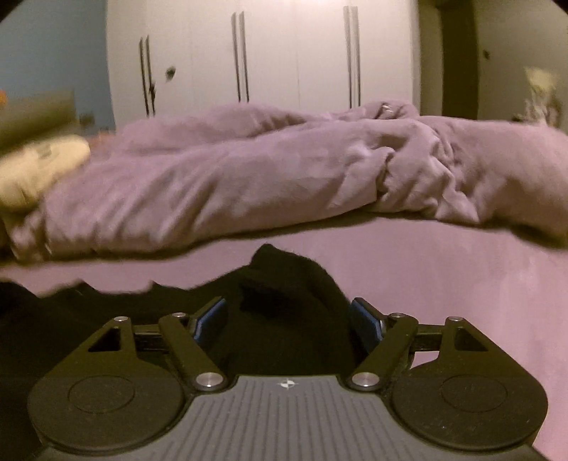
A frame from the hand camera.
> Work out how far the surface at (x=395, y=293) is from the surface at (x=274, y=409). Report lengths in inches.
about 10.0 inches
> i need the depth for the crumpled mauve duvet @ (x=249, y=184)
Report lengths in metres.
about 0.368 metres
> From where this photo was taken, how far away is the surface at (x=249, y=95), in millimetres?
about 1693 millimetres
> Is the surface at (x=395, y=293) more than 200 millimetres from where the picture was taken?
yes
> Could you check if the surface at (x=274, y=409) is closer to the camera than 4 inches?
yes
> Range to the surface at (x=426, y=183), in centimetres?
about 37.1 centimetres
